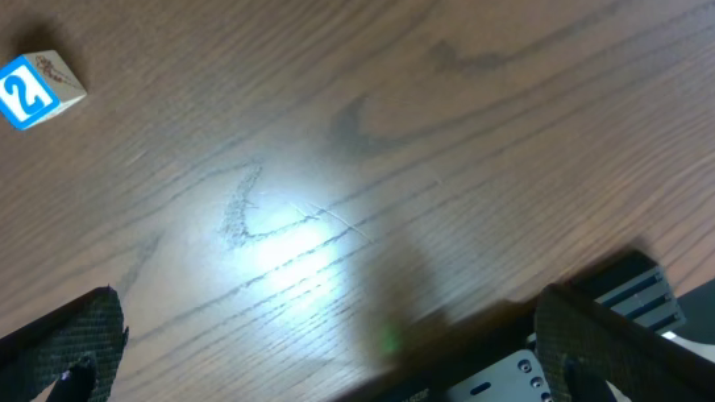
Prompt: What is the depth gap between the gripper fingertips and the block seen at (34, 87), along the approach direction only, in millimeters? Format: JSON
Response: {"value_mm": 141}

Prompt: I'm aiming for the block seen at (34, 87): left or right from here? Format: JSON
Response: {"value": "left"}

